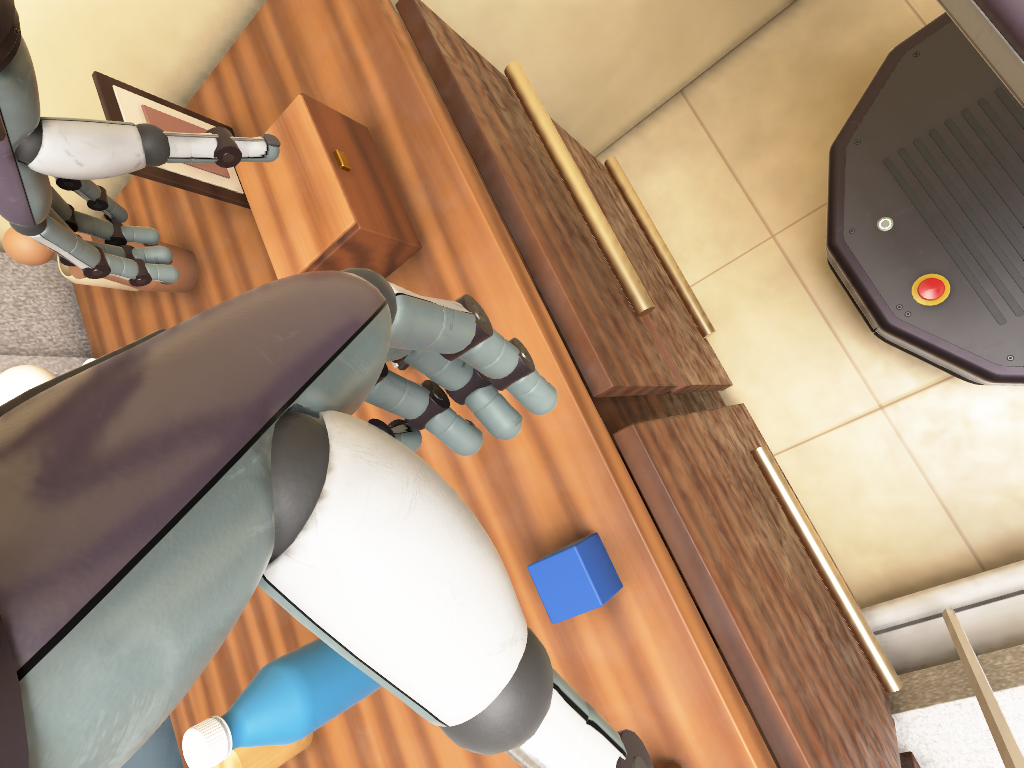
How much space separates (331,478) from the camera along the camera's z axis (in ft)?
0.26

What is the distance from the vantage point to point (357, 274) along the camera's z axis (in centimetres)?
13.0

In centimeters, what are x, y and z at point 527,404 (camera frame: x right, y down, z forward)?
(0.6, 0.8, 21.8)

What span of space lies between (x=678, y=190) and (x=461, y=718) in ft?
4.49

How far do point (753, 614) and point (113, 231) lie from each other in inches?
24.89

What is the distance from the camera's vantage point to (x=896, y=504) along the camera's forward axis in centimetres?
111.2

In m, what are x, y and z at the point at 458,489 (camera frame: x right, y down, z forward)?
(-0.053, 0.104, 0.579)

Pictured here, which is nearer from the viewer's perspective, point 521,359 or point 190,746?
point 521,359

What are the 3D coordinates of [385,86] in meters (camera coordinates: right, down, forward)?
(-0.135, -0.318, 0.626)

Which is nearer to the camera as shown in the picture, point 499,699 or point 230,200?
point 499,699

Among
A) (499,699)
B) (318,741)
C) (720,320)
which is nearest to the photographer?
(499,699)

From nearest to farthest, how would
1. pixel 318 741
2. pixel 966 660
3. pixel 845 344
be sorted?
1. pixel 318 741
2. pixel 966 660
3. pixel 845 344

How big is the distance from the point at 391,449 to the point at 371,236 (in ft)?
1.61

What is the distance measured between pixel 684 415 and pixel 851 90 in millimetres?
864

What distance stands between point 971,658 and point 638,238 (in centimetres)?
82.4

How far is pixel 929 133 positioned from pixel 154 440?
111.5 centimetres

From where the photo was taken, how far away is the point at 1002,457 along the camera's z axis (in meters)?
1.03

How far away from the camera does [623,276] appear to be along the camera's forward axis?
0.69 meters

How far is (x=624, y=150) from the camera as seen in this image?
1377mm

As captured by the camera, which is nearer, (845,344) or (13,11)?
(13,11)

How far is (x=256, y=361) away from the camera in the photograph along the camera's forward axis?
0.08 meters

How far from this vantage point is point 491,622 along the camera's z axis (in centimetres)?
9.2

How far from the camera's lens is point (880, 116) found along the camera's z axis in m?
0.91
